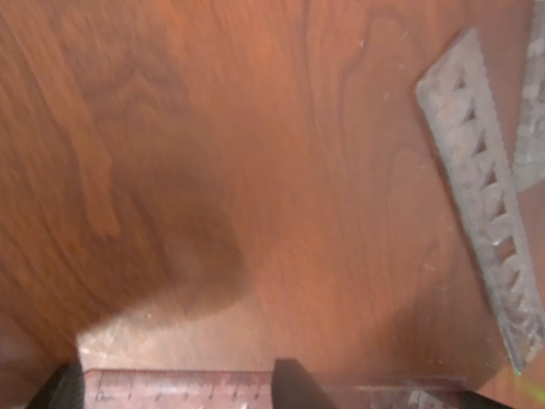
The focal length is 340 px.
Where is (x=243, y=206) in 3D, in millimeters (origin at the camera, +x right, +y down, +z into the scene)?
(-9, 1, 104)

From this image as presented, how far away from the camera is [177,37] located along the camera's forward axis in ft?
0.256

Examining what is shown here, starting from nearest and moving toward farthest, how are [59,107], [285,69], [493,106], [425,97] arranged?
[59,107], [285,69], [425,97], [493,106]

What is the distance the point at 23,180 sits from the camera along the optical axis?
0.066 metres

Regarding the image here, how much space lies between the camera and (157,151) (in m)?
0.083

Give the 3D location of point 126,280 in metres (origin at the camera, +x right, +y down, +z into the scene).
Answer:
(-0.040, 0.020, 0.088)

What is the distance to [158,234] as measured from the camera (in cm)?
9.0

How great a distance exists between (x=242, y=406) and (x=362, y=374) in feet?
0.194

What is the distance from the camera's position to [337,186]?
12.4 cm

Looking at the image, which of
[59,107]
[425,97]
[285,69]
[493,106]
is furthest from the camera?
[493,106]

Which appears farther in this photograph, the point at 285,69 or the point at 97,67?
the point at 285,69

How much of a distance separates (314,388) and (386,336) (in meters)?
0.087

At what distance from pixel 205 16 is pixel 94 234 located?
0.058m

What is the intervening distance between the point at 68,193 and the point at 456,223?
6.03 inches

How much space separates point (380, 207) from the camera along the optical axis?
13.8cm

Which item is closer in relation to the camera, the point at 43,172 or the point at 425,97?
the point at 43,172

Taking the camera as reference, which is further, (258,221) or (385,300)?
(385,300)

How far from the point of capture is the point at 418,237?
0.156 meters

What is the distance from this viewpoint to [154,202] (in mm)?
86

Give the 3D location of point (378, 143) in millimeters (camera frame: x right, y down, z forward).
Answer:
(34, -20, 129)

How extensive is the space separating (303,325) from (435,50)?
10.0 centimetres

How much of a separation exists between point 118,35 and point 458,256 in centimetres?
16.3

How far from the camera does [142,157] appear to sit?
0.266 ft
